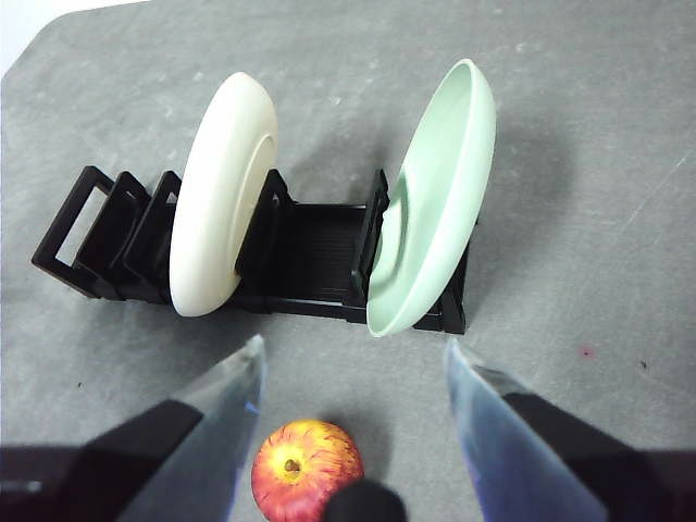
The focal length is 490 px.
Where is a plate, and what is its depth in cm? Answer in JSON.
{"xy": [438, 149], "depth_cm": 39.4}
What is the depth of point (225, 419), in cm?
10.0
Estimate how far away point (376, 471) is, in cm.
36.2
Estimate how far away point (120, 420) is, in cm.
44.1
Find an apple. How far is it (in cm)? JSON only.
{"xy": [308, 459], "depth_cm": 31.4}
